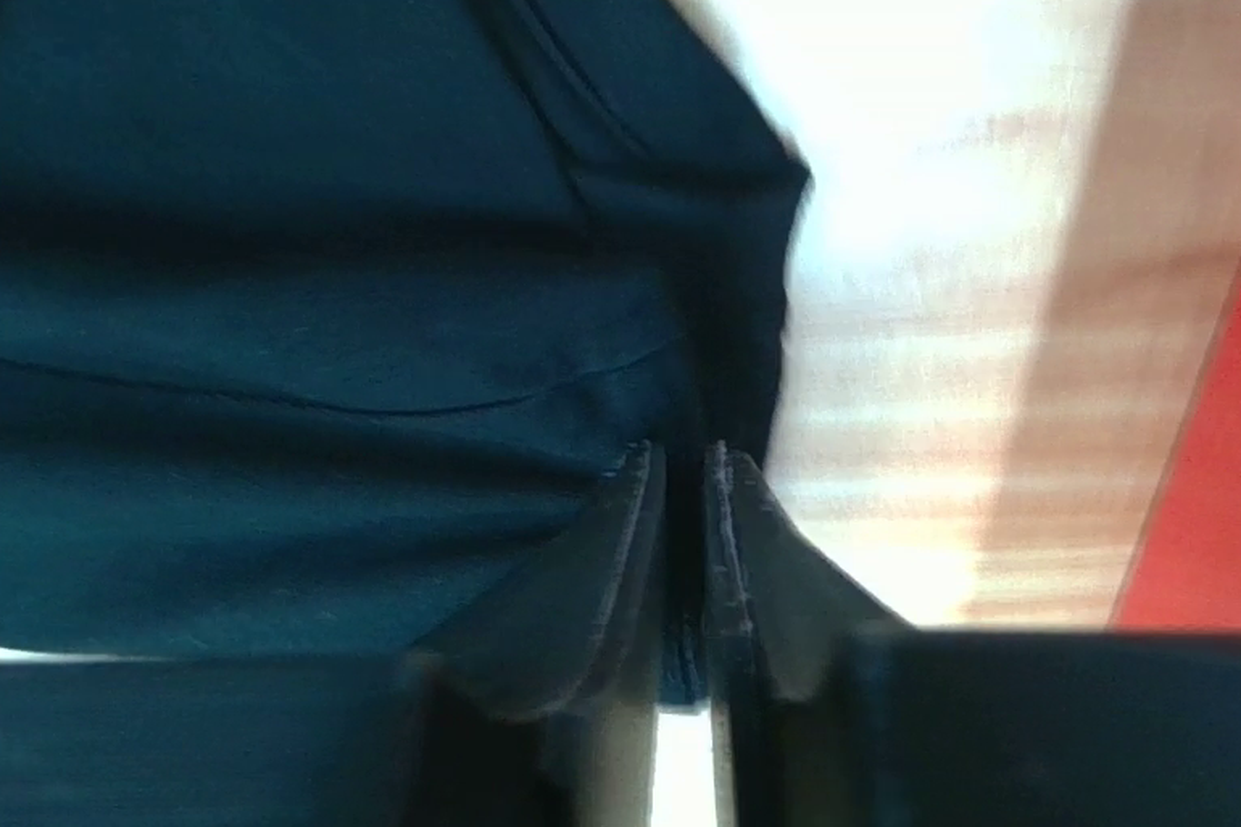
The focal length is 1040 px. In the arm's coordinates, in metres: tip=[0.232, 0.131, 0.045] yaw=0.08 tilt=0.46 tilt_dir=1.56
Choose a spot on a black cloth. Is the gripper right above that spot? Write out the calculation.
Black cloth: at (236, 181)
Where the gripper would land: (675, 395)
Error right in the picture ~ -0.066 m
Error up in the picture ~ 0.036 m
Picture right, in the arm's axes = (cos(yaw), sin(yaw)) = (cos(0.08), sin(0.08)) = (0.997, 0.080)
Picture up, in the arm's axes = (-sin(yaw), cos(yaw)) = (-0.080, 0.997)
Move = error right * picture right + error up * picture up = -0.066 * (0.997, 0.080) + 0.036 * (-0.080, 0.997) = (-0.069, 0.031) m
New position = tip + move = (0.232, 0.131) + (-0.069, 0.031) = (0.163, 0.162) m
Distance to move = sqrt((-0.069)**2 + 0.031**2) = 0.076 m
Lined up (within 0.02 m)? 0.076 >= 0.02, so no
